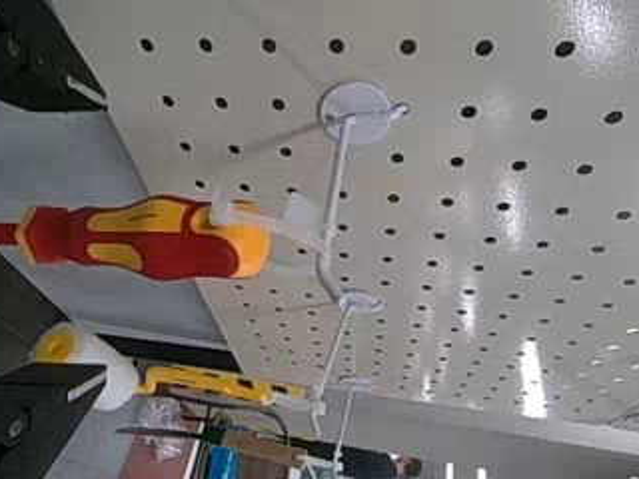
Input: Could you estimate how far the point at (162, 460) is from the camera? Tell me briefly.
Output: 2405 mm.
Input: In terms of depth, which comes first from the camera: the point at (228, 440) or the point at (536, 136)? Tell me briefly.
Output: The point at (536, 136), by the look of it.
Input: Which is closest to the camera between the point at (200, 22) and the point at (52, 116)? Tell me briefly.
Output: That's the point at (200, 22).
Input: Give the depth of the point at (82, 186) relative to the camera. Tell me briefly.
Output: Its depth is about 333 mm.
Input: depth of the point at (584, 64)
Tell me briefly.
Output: The point at (584, 64) sits about 169 mm away.
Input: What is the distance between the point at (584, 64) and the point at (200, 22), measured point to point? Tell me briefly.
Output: I get 153 mm.
